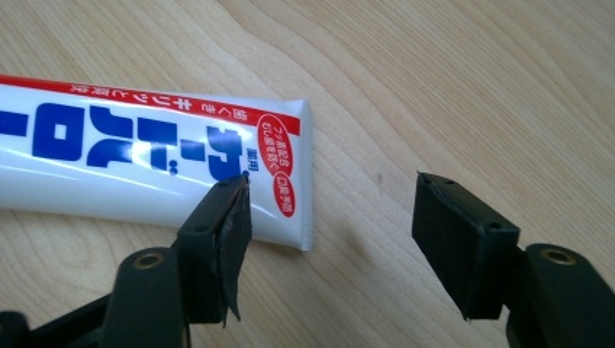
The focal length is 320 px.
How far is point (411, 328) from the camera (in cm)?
12.1
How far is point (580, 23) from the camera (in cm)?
19.2
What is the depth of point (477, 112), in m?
0.158
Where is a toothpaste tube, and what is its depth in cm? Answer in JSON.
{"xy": [118, 154], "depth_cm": 10.7}
